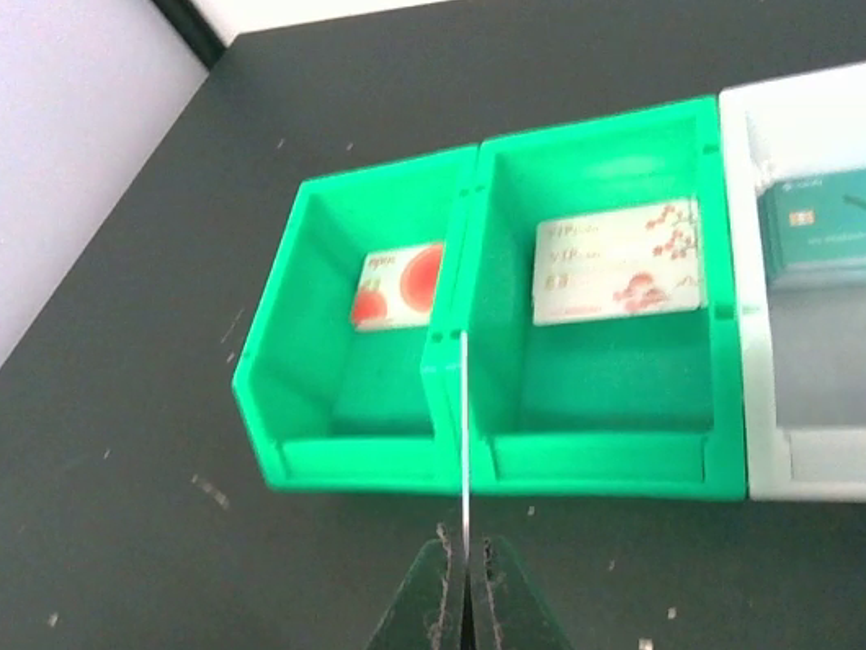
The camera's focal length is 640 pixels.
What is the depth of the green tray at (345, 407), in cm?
37.1
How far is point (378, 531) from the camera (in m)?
0.346
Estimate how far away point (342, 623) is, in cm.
32.8
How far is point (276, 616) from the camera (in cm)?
34.4
